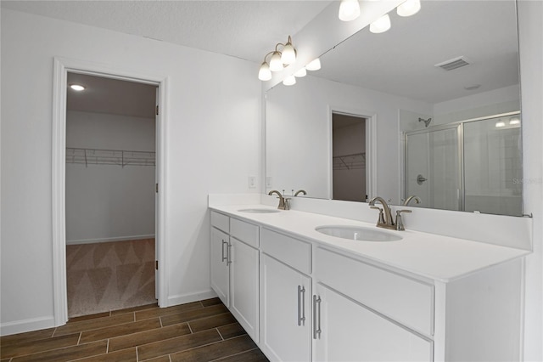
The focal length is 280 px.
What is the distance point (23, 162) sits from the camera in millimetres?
2008

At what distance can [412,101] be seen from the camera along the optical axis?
1.45 meters

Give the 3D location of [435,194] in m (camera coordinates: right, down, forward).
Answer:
(0.77, 0.06, 1.32)

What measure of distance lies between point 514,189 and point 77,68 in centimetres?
281

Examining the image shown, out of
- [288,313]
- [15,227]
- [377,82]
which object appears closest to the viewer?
[288,313]

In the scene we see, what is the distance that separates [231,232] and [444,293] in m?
1.56

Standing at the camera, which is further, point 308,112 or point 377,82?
point 308,112

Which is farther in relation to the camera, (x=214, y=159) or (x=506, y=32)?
(x=214, y=159)

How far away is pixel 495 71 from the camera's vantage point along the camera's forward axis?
1.12m

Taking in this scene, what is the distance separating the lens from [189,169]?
2.54 meters

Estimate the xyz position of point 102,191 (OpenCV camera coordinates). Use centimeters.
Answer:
(-297, 19, 490)

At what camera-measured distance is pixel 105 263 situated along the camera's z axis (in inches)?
142

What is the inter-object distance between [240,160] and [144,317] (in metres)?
1.56

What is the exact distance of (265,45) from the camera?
8.21ft

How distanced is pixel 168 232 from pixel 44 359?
110cm

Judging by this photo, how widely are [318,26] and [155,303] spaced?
104 inches

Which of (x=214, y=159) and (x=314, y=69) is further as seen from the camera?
(x=214, y=159)

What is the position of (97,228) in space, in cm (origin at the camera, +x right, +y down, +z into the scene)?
(-302, 82, 484)

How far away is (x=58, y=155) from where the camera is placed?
2.10 m

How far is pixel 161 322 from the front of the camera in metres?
2.15

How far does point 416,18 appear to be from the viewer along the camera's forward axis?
141cm

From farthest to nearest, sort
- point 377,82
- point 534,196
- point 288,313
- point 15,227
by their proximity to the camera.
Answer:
1. point 15,227
2. point 377,82
3. point 288,313
4. point 534,196

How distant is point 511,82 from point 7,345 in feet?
10.3
